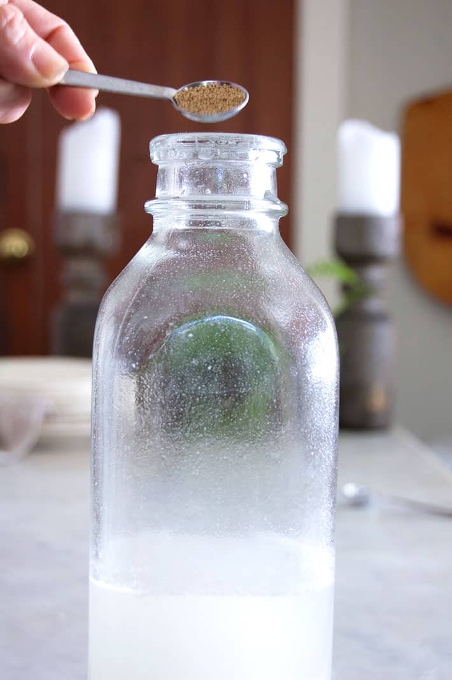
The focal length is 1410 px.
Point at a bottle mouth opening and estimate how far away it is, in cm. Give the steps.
Position in the image: (217, 148)
Edges: (149, 146), (286, 149)
Span in pixels = √((286 − 149)² + (149 − 146)²) = 137 px
Actual span ≈ 5.4 cm
Depth = focal length × actual span ÷ span in pixels = 1410 × 5.4 ÷ 137 = 55.6 cm
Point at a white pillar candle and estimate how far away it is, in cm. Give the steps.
Position in the image: (89, 163)
Edges: (81, 211), (98, 109)
Span in pixels = √((98 − 81)² + (211 − 109)²) = 103 px
Actual span ≈ 11.7 cm
Depth = focal length × actual span ÷ span in pixels = 1410 × 11.7 ÷ 103 = 160.2 cm
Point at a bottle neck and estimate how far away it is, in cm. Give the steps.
Position in the image: (216, 195)
Edges: (147, 202), (284, 203)
Span in pixels = √((284 − 147)² + (203 − 202)²) = 137 px
Actual span ≈ 5.5 cm
Depth = focal length × actual span ÷ span in pixels = 1410 × 5.5 ÷ 137 = 56.6 cm
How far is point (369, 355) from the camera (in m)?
1.346
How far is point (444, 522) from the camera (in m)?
0.911
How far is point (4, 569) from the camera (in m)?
0.773
